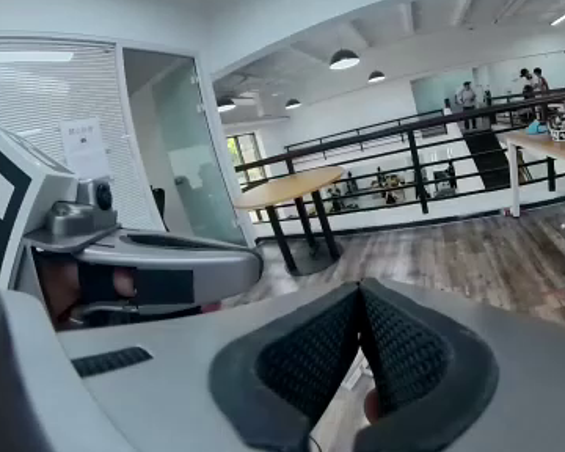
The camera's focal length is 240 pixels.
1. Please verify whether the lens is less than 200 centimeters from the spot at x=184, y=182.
no
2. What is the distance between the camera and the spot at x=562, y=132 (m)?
Somewhere near 0.63 meters.
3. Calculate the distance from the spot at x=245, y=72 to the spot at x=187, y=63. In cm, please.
It comes to 370 centimeters.
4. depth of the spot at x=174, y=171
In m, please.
Estimated at 3.16 meters.
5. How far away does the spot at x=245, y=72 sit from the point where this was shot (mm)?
The camera is 5473 millimeters from the spot at x=245, y=72.
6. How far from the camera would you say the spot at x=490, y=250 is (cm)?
The camera is 129 centimeters from the spot at x=490, y=250.
